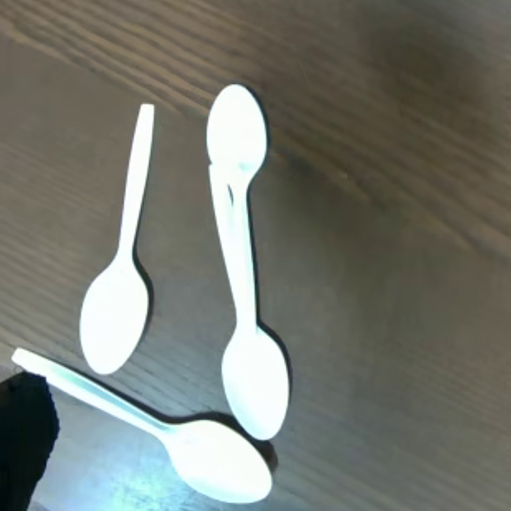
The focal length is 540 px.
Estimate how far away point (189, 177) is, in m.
0.346
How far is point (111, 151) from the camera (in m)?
0.346
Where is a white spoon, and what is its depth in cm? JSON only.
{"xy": [255, 377], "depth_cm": 32.0}
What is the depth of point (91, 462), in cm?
31.0
